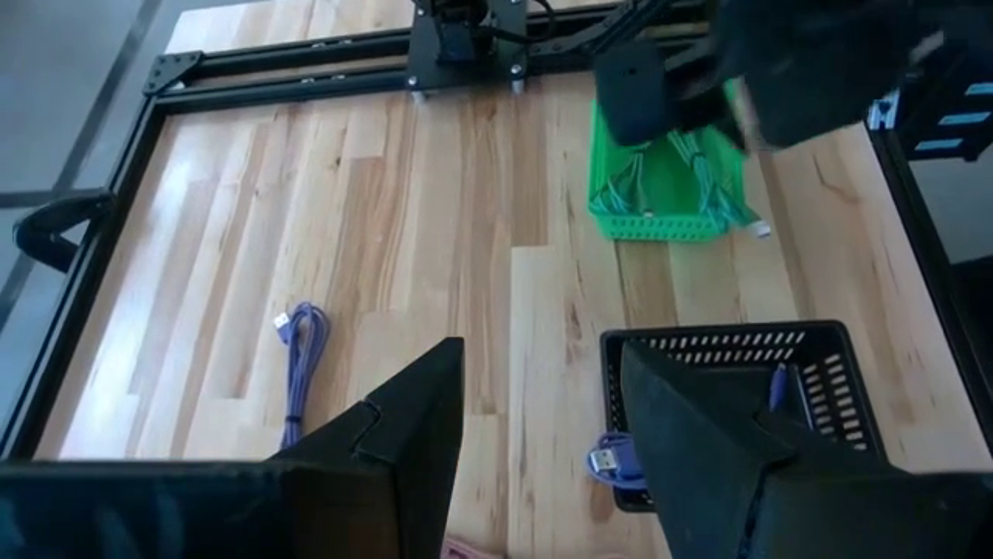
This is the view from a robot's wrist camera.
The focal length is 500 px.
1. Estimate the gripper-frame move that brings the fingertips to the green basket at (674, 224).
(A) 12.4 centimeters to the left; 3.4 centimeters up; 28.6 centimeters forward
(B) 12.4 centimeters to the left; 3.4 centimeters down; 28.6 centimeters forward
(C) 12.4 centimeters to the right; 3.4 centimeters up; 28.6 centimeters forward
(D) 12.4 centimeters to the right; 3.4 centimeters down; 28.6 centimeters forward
D
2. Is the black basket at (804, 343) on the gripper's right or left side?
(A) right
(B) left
A
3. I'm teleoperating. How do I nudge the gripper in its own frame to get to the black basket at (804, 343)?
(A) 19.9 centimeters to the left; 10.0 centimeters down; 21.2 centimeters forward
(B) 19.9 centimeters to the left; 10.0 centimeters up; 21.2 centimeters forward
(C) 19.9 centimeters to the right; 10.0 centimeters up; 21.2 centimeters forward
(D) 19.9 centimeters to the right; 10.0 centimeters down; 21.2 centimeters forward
D
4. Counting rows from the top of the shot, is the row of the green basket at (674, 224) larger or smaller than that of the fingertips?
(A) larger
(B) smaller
B
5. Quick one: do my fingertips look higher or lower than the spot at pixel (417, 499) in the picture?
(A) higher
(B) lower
A
